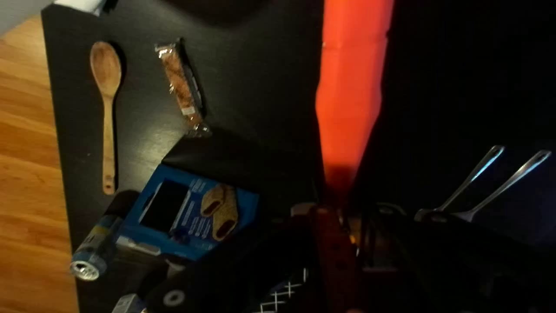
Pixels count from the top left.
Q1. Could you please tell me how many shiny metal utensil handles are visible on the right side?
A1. Two handles

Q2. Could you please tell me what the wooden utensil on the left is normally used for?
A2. It is normally used for stirring or mixing food while cooking.

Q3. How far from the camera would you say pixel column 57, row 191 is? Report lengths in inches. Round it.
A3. ~72 inches

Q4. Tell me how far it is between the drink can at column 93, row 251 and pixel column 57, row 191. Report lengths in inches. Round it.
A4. ~60 inches

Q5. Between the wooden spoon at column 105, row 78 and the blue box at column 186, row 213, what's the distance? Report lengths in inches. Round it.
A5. ~10 inches

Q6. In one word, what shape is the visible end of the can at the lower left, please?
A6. Round

